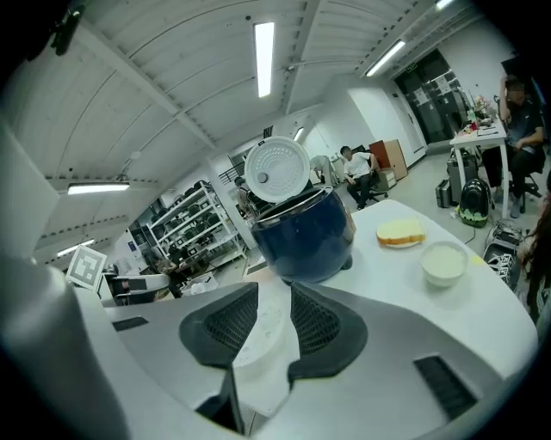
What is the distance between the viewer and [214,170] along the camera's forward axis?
3020 millimetres

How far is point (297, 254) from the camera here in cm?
28.5

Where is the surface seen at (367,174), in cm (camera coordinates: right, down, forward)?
(156.7, -70.7, 185.4)

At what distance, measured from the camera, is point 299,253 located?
11.13 inches

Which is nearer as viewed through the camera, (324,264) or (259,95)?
(324,264)

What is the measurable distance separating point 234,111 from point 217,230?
262.1 cm

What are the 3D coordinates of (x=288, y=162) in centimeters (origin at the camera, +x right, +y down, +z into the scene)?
(6.1, -21.6, 49.4)

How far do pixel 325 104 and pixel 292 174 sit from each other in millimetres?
3885

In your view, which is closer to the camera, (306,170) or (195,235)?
(306,170)

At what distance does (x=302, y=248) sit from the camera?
0.908 feet

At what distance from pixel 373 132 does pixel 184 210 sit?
15.975 feet

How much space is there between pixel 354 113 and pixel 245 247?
4.219 meters

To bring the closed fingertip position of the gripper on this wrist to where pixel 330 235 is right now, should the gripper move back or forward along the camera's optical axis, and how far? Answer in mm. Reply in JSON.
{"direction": "forward", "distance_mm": 163}

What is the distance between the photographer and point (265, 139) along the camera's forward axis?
477 millimetres

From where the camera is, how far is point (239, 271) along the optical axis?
7.831 ft

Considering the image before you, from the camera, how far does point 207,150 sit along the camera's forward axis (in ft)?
9.472

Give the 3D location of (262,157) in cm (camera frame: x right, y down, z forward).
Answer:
(-4.7, -24.5, 50.8)

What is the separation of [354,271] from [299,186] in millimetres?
351

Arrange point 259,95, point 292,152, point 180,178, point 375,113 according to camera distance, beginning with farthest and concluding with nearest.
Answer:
point 180,178, point 375,113, point 259,95, point 292,152

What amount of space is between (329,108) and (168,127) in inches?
147.07

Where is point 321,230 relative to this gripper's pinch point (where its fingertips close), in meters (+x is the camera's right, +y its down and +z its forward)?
(0.109, -0.024, 0.159)

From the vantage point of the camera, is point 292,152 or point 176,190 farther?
point 176,190

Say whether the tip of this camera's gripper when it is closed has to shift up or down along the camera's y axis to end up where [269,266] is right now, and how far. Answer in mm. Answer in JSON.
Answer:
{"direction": "down", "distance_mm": 93}

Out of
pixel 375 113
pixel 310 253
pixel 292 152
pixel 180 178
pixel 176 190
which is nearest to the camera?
pixel 310 253

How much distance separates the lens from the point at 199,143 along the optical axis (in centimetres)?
258.2

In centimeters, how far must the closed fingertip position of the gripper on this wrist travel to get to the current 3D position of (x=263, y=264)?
40.8

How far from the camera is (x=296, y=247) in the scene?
0.919 feet
